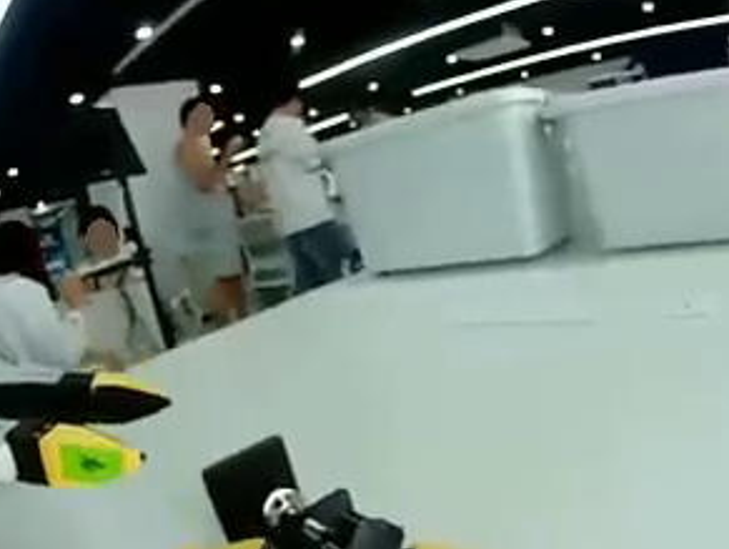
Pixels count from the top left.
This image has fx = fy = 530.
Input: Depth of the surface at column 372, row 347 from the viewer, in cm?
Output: I'd say 59.1 cm.
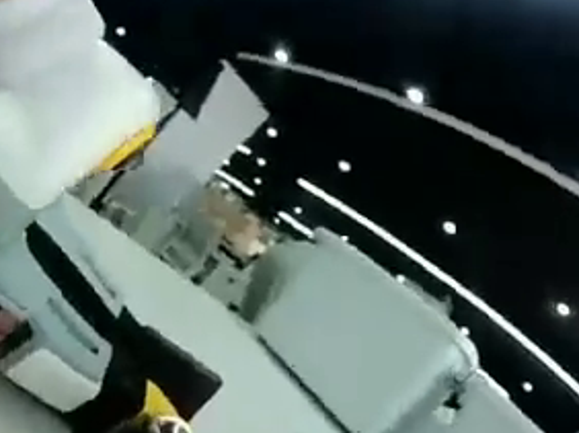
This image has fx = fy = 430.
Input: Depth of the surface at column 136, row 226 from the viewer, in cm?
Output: I'd say 361.3 cm.
